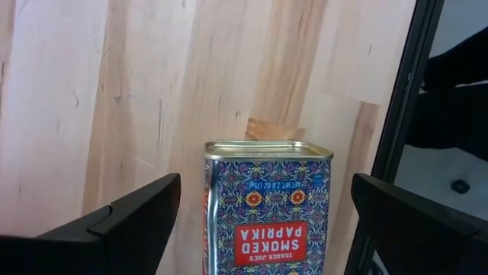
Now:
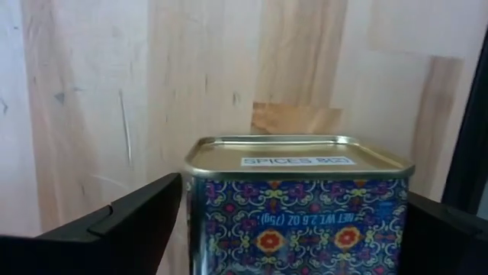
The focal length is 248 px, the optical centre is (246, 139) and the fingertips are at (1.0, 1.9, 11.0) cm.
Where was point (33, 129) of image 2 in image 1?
[93, 120]
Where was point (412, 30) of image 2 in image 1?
[350, 84]
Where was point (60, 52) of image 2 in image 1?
[124, 69]
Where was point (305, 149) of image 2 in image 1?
[275, 149]
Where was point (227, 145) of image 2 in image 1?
[224, 147]
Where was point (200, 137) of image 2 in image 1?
[208, 140]
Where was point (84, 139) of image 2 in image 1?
[129, 130]
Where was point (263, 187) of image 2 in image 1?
[250, 165]
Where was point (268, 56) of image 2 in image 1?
[261, 90]
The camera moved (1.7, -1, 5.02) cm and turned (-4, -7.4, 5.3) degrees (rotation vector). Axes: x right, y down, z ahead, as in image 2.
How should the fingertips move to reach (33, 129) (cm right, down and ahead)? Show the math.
Same point in image 1: (93, 120)
Lens distortion: small
Corrected for the turn = (93, 120) rotated by (4, 7.4, -5.3) degrees = (132, 116)
Disparity in x = 132 - 33 = 99 px
Pixels from centre = 132 - 246 = -114 px
Depth = (focal length * move right - pixels from centre * move ahead) / disparity = (248 * 1.7 - (-114) * 5.02) / 99 = (421.6 - (-572.28)) / 99 = 993.88 / 99 = 10.0 cm
Right of the camera = (x - centre x) * depth / focal length = (33 - 246) * 10.0 / 248 = -8.6 cm
Down from the camera = (y - centre y) * depth / focal length = (129 - 139) * 10.0 / 248 = -0.4 cm
From the fingertips = (right, down, depth) - fingertips = (-8.6, -0.4, 10.0) - (1.0, 1.9, 11.0) = (-9.6, -2.3, -1.0) cm
Would the fingertips close on that exact spot? no
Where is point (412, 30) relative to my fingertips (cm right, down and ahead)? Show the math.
Same point in image 1: (350, 84)
Lens distortion: small
Corrected for the turn = (350, 84) rotated by (4, 7.4, -5.3) degrees = (386, 49)
Disparity in x = 386 - 412 = -26 px
Pixels from centre = 386 - 246 = 140 px
Depth = (focal length * move right - pixels from centre * move ahead) / disparity = (248 * 1.7 - 140 * 5.02) / (-26) = (421.6 - 702.8) / (-26) = -281.2 / (-26) = 10.8 cm
Right of the camera = (x - centre x) * depth / focal length = (412 - 246) * 10.8 / 248 = 7.2 cm
Down from the camera = (y - centre y) * depth / focal length = (30 - 139) * 10.8 / 248 = -4.7 cm
From the fingertips = (right, down, depth) - fingertips = (7.2, -4.7, 10.8) - (1.0, 1.9, 11.0) = (6.2, -6.6, -0.2) cm
Would the fingertips close on that exact spot? no
